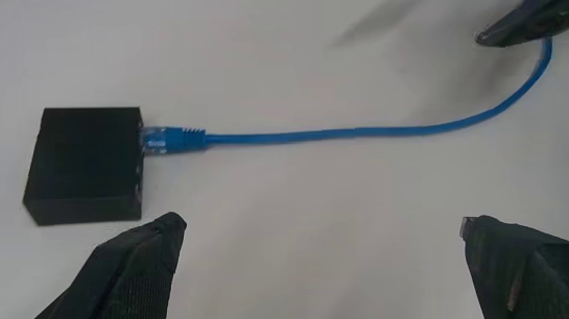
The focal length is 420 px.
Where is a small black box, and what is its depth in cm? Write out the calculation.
Location: (85, 176)
Edge pixels: (31, 167), (142, 165)
Size in the image = sqrt((142 - 31)^2 + (167 - 165)^2) = 111 px
Real size ≈ 4.5 cm
Depth = focal length * real size / size in the image = 420 * 4.5 / 111 = 17.0 cm
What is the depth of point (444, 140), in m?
0.235
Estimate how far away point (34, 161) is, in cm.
17.5
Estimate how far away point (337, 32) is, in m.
0.282
